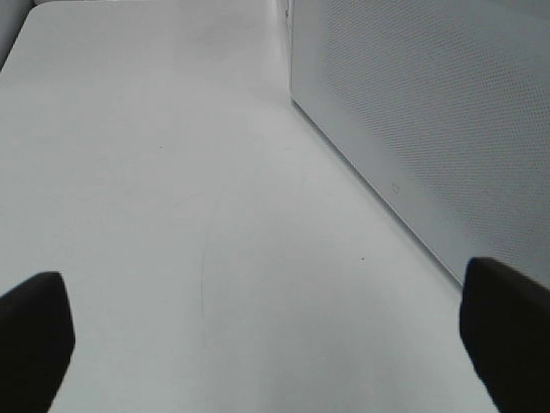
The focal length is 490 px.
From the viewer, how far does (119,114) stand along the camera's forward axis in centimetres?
53.2

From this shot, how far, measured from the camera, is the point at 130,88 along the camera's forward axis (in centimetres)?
56.1

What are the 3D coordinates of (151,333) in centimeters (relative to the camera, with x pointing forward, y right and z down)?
(37.3, -9.2, 9.5)

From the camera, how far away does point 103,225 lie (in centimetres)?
43.8

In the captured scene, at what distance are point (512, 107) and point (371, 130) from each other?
0.482 ft

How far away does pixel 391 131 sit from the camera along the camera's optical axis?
1.305 ft

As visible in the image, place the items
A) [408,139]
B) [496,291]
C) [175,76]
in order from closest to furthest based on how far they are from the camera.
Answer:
[496,291]
[408,139]
[175,76]

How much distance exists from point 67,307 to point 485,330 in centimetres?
9.8

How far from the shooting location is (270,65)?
587mm

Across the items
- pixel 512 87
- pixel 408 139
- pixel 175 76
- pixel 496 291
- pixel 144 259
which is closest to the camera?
pixel 496 291

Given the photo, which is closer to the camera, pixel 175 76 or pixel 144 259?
pixel 144 259

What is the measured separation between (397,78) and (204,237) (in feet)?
0.668

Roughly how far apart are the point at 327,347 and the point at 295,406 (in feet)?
0.159

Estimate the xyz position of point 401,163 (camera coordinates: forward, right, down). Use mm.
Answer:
(402, 102, -35)

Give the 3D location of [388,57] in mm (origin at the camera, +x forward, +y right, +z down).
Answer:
(367, 84, -110)

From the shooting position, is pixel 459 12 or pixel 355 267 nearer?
pixel 459 12

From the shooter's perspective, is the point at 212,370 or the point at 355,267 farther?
the point at 355,267

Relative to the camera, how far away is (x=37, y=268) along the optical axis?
1.342ft

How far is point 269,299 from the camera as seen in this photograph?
39.1 cm

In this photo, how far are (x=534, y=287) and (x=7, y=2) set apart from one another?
721 millimetres

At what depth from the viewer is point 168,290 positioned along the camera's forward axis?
0.396 m

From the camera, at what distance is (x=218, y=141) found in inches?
19.89

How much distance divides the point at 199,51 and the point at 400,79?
319mm
